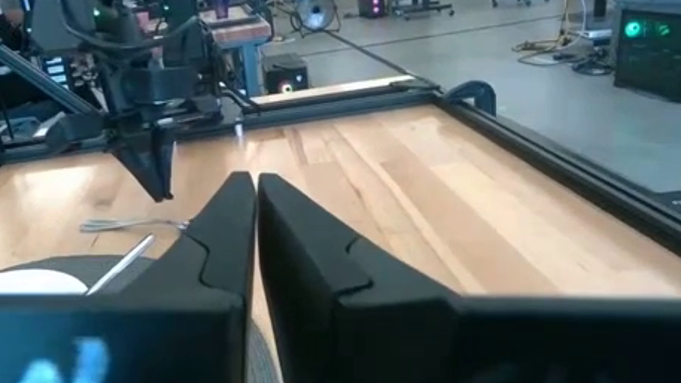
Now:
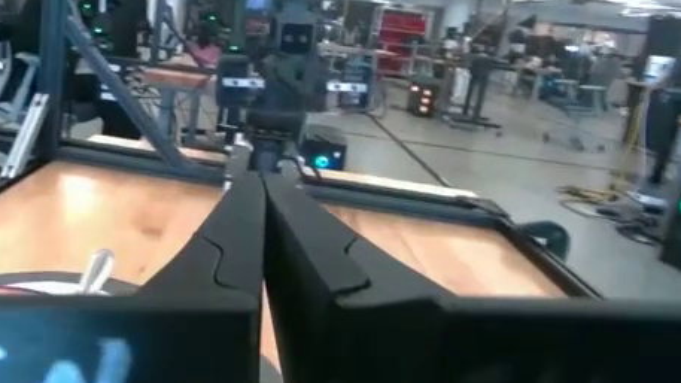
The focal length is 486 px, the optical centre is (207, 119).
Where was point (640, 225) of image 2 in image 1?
[593, 59]
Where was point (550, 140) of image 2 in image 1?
[499, 5]
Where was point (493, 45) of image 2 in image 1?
out of view
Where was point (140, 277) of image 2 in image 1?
[96, 250]
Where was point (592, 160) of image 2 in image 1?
[541, 12]
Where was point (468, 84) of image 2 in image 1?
out of view
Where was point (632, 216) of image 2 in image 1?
[586, 53]
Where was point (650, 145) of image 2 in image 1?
out of view
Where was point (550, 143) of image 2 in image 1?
[500, 7]
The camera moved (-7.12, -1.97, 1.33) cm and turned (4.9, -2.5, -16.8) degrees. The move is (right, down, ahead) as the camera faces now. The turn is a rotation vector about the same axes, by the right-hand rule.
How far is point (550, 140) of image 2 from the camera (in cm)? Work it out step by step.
In image 1: (499, 5)
Lens distortion: small
Corrected for the turn = (499, 5) rotated by (-4.9, 2.5, 16.8) degrees = (541, 138)
Parallax in x = 541 - 550 = -9 px, too small to triangulate
Estimated depth ≈ 407.4 cm
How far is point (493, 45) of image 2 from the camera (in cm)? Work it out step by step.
In image 1: out of view, so can't triangulate
Estimated depth ≈ 417.3 cm
